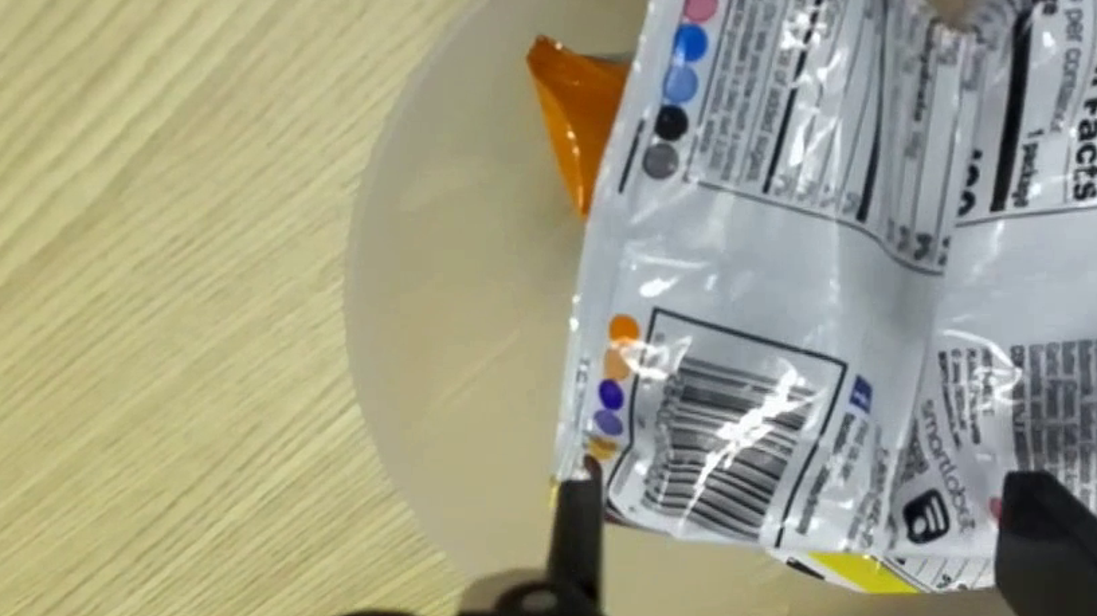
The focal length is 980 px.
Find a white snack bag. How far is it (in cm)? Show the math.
Location: (784, 161)
Edge pixels: (592, 207), (943, 273)
Size in pixels = √((943 - 592)² + (273 - 207)²) = 357 px
Real size ≈ 6.5 cm
Distance = focal length × real size / size in pixels = 980 × 6.5 / 357 = 17.8 cm
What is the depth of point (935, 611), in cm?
28.1
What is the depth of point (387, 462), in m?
0.227
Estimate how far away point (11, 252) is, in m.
0.297
